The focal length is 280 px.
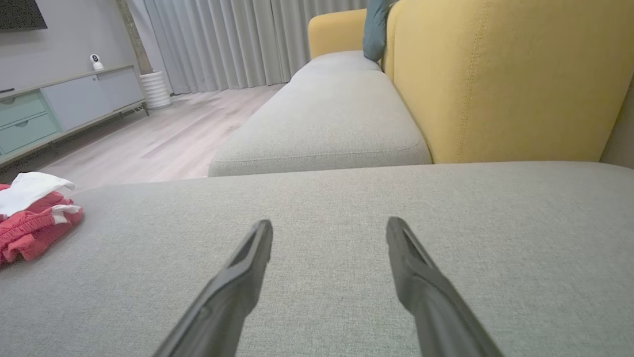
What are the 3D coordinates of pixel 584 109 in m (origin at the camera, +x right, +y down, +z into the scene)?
(0.485, -0.126, 0.494)

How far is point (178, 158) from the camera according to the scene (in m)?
1.772

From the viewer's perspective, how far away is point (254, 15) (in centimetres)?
356.8

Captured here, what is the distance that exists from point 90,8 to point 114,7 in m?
0.314

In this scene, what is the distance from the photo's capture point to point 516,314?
0.681 feet

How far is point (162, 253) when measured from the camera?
1.086 feet

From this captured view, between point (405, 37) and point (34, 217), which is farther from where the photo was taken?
point (405, 37)

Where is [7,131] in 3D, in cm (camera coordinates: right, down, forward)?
(-196.0, -30.1, 178.2)

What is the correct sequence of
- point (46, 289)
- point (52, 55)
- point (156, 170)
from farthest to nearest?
point (52, 55)
point (156, 170)
point (46, 289)

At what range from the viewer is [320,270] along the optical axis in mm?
271

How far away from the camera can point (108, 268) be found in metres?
0.322

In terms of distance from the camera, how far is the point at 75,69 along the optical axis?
265.1cm

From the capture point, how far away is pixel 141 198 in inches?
19.22

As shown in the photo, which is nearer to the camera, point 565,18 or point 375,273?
point 375,273

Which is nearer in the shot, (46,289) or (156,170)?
(46,289)

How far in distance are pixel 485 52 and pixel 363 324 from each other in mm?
500

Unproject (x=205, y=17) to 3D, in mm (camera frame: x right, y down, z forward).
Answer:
(-1359, -1960, 3639)

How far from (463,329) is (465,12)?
0.608 meters

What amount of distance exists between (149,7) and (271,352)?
15.045ft

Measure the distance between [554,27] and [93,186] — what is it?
196.7cm

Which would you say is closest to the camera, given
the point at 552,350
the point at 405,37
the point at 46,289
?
the point at 552,350

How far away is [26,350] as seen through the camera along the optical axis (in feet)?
0.791

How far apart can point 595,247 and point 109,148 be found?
8.745ft
